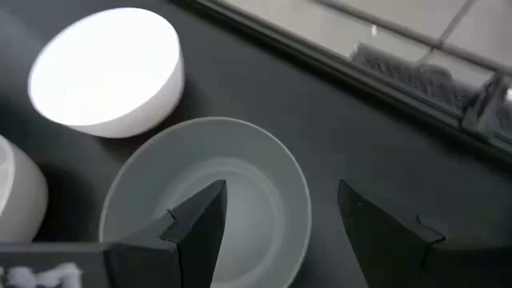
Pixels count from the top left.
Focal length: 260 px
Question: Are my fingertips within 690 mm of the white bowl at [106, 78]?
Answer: Yes

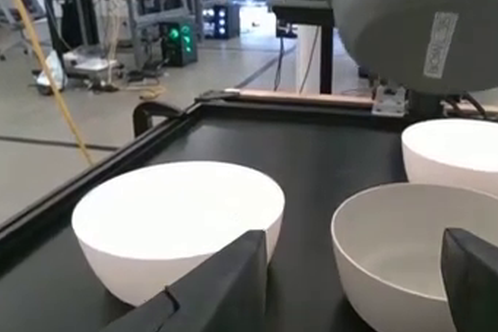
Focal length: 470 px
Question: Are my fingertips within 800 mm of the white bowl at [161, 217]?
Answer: Yes

